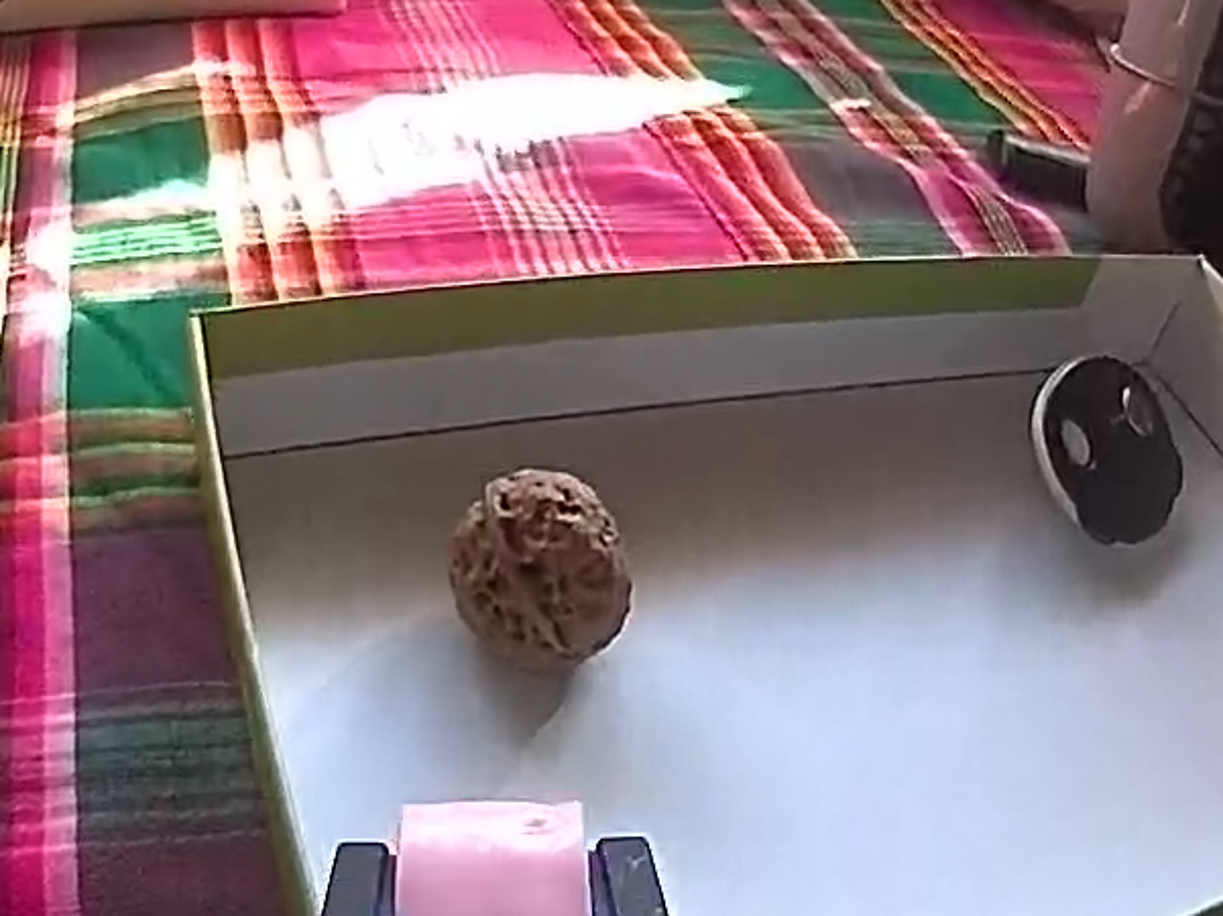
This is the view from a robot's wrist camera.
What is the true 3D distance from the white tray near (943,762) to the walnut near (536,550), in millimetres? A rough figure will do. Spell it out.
eighty-one millimetres
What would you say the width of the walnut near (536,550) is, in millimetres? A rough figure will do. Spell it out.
twenty-eight millimetres
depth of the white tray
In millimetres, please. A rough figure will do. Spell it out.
two hundred five millimetres
